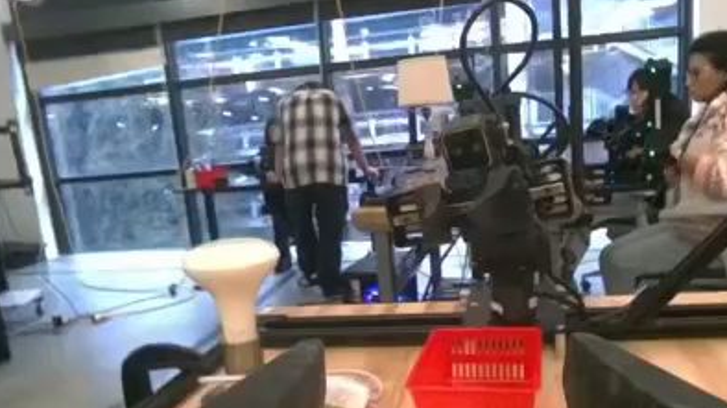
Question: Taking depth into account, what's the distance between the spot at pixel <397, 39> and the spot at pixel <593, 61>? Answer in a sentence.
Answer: In the real scene, the spot at pixel <397, 39> and the spot at pixel <593, 61> are separated by 1.27 meters, point to point.

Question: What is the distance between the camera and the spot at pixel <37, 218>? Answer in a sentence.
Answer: Looking through the camera, the spot at pixel <37, 218> is about 4.59 meters away.

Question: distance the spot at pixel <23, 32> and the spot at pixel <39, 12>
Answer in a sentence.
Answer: The estimated distance from the spot at pixel <39, 12> to the spot at pixel <23, 32> is 0.20 meters.

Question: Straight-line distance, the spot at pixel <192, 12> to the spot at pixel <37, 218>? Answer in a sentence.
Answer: As the crow flies, the spot at pixel <192, 12> to the spot at pixel <37, 218> is 1.92 meters.

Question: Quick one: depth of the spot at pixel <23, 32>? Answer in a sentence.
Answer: The spot at pixel <23, 32> sits 4.63 meters from the camera.

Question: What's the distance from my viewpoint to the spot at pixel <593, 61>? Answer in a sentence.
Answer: Along the camera's viewing axis, the spot at pixel <593, 61> is 3.81 meters out.

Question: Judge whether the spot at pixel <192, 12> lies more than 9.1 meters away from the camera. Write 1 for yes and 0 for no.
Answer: 0

